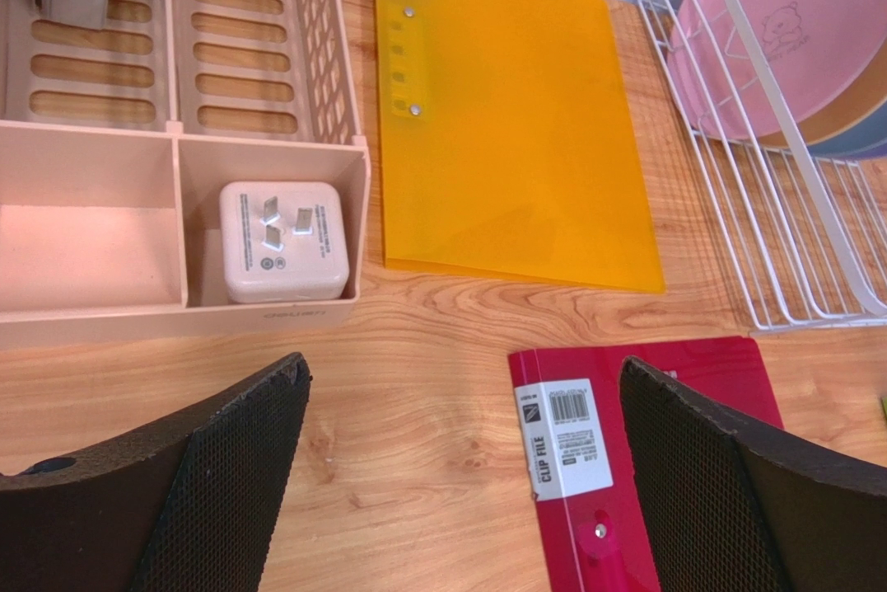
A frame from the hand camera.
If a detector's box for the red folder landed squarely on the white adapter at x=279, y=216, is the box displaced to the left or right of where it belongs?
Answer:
left
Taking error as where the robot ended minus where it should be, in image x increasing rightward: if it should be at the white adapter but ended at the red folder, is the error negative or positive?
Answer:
positive
